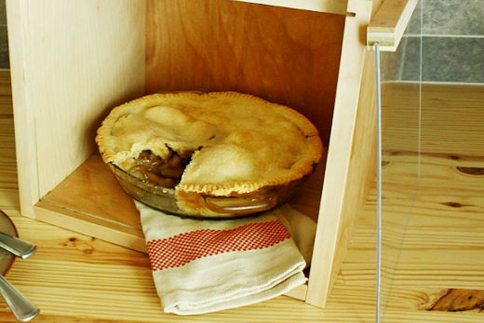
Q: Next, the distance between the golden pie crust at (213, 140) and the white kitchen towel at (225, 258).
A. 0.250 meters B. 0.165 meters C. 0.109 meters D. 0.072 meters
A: B
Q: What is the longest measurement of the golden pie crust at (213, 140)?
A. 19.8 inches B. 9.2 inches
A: B
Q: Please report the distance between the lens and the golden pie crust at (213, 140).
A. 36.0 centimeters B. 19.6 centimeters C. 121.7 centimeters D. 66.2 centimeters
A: C
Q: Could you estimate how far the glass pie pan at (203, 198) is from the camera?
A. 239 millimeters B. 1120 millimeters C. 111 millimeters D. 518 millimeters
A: B
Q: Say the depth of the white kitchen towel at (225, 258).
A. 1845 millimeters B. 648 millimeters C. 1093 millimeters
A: C
